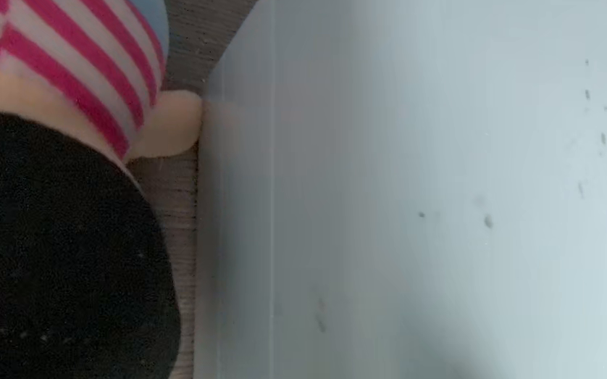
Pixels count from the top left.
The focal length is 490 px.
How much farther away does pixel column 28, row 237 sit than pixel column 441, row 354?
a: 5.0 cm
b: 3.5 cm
a
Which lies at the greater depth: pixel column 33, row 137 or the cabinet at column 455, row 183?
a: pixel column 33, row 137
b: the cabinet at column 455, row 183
a
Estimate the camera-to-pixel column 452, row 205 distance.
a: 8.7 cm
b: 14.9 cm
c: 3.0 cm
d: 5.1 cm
a
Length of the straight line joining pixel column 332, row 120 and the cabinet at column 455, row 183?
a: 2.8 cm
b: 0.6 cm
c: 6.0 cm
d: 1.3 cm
a
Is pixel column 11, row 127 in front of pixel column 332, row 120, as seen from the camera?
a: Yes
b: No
b
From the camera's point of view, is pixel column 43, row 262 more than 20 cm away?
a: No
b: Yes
a
